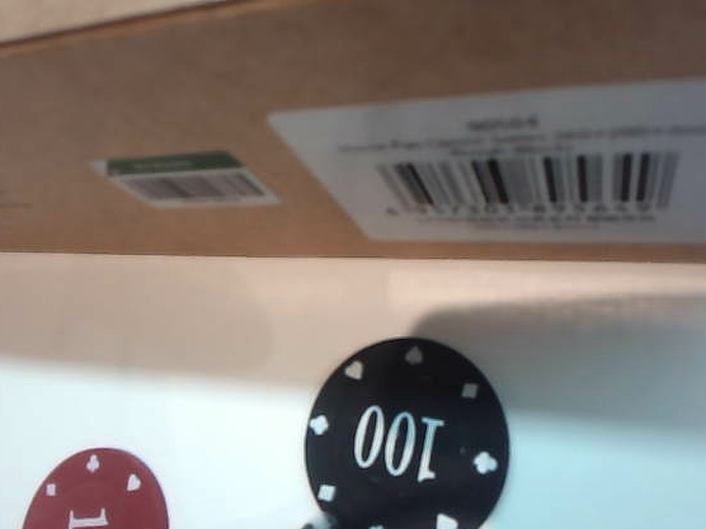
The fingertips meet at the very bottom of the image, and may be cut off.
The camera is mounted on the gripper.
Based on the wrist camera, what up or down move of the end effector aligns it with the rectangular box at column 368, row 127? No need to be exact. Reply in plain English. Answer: A correction of 62 mm up.
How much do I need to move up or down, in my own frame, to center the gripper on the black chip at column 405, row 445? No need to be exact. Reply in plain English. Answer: I'd say 3 mm up.
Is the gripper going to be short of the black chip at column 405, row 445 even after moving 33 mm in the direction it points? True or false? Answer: false
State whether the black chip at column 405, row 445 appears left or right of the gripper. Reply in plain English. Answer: It's right for the black chip at column 405, row 445.
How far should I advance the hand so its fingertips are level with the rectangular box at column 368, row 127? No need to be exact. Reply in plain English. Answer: 13 mm more.
